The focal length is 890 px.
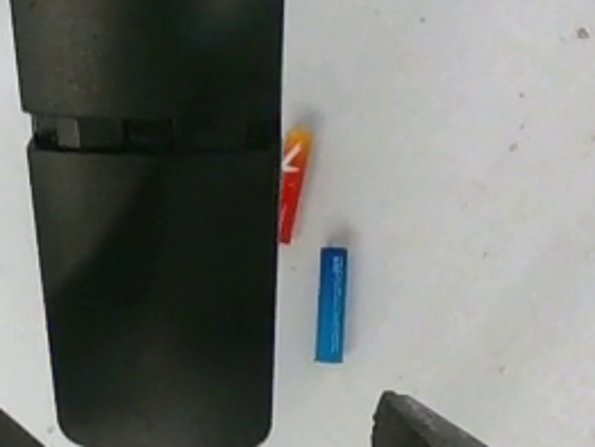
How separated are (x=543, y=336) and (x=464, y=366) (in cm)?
3.0

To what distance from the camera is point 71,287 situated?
13.7 cm

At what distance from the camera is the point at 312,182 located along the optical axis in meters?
0.35

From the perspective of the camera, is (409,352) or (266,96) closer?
(266,96)

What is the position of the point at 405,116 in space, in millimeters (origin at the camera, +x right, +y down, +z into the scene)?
(39, -39, 347)

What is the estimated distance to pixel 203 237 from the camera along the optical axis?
13.5 cm

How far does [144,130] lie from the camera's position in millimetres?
129

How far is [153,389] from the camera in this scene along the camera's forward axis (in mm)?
143

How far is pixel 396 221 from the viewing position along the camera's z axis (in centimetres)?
34.3

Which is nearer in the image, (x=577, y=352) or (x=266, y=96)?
(x=266, y=96)

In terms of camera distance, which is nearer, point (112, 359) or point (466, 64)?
point (112, 359)

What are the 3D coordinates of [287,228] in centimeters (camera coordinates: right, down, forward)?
(-0.5, 0.2, 34.1)

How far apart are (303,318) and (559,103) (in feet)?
0.40

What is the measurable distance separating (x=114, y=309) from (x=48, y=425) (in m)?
0.23

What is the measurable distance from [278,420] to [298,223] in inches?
3.01

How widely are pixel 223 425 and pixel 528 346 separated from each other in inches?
8.32

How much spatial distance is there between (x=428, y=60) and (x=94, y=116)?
0.787 feet

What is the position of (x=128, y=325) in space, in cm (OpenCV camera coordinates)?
(-2.7, 1.6, 13.9)

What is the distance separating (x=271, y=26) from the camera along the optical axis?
0.13 meters

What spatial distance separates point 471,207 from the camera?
1.121 feet

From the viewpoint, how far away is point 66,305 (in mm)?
138
